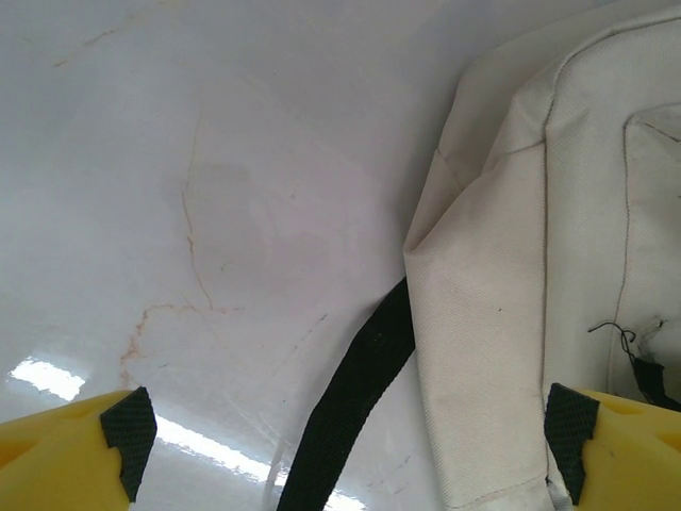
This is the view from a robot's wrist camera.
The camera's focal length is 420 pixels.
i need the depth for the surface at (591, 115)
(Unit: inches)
~5.9 in

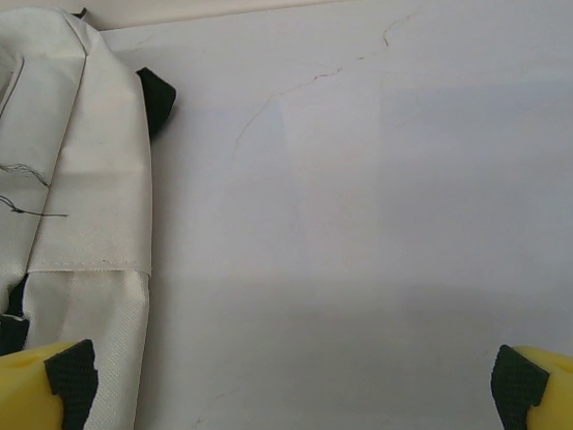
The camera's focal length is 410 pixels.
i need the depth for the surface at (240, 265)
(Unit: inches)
~7.8 in

